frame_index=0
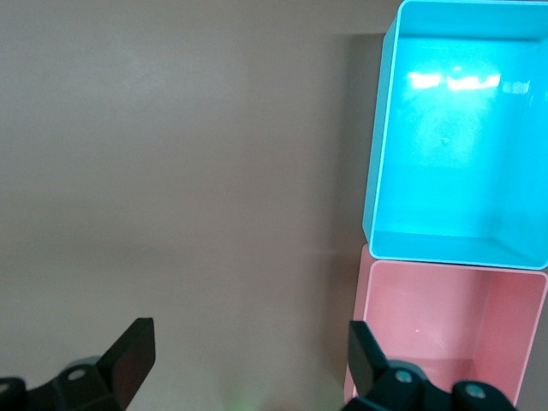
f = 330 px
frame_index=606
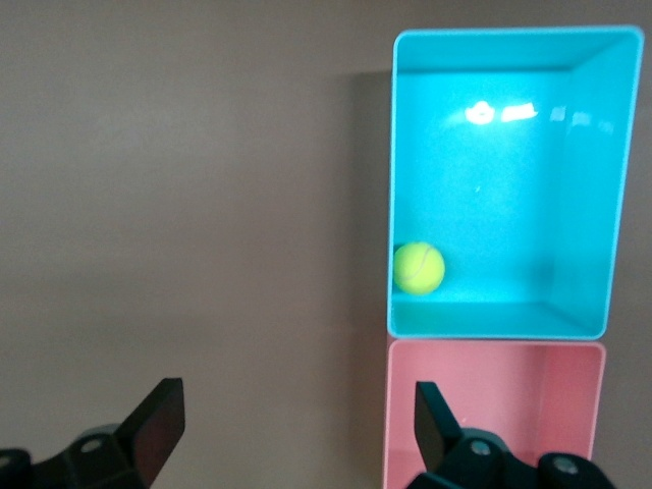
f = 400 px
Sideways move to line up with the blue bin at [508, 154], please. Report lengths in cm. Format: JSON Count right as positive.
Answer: {"right_cm": 24.3}
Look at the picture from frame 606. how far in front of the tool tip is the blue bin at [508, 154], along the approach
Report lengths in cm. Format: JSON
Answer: {"estimate_cm": 34.9}
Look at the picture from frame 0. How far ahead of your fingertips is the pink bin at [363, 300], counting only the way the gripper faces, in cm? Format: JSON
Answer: {"estimate_cm": 32.0}
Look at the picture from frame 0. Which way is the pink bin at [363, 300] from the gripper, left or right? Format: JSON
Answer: {"estimate": "right"}
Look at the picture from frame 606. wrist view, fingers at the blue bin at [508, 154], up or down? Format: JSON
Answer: {"estimate": "up"}
